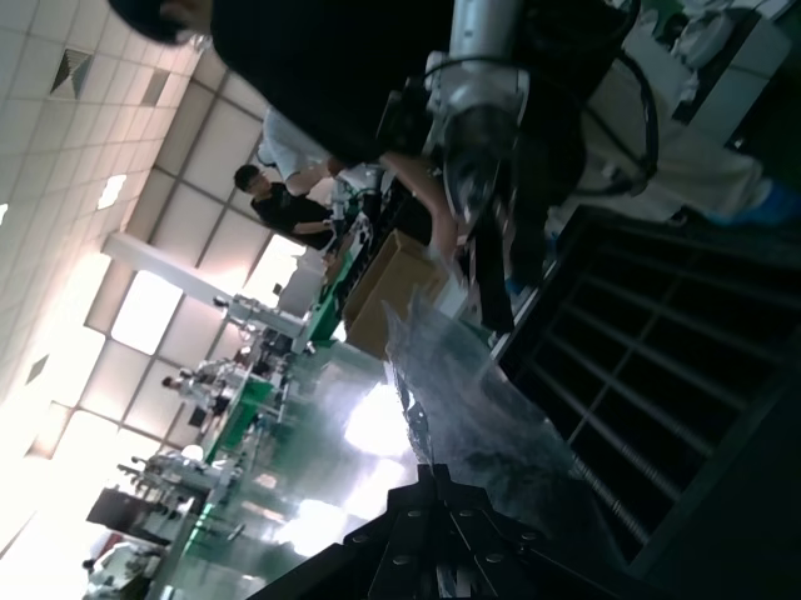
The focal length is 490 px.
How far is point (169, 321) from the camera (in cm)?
713.1
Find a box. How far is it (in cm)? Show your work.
Position in the image: (402, 268)
Opposite edges: (359, 348), (425, 248)
Span in the image = √((425 − 359)² + (348 − 248)²) = 120 px
True span ≈ 32.9 cm
Distance = focal length × true span ÷ span in the image = 490 × 32.9 ÷ 120 = 134.3 cm
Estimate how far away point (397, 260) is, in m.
1.29
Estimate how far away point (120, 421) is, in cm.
724.4
